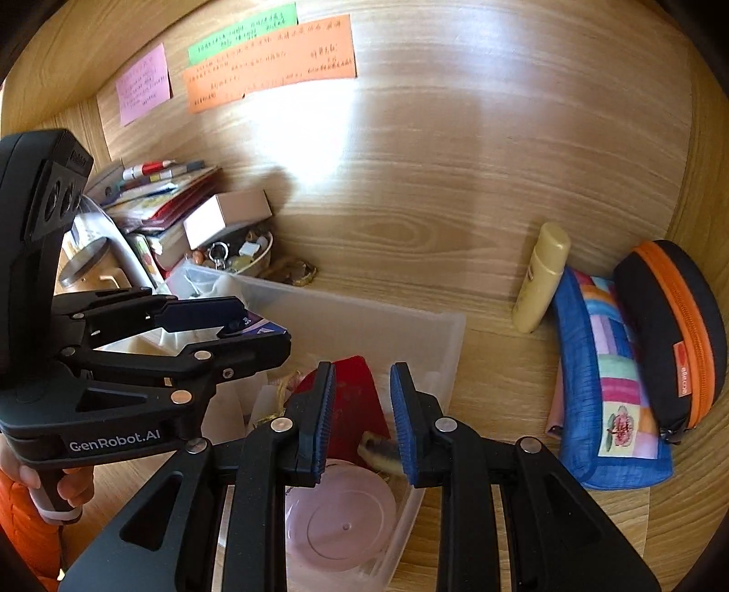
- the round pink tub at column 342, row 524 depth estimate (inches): 3.8
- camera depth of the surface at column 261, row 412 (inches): 6.1
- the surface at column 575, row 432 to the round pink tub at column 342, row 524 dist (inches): 5.5
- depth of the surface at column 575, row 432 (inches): 4.6
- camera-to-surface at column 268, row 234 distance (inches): 11.8
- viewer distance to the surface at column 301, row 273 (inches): 12.4
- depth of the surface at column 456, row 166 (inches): 8.2
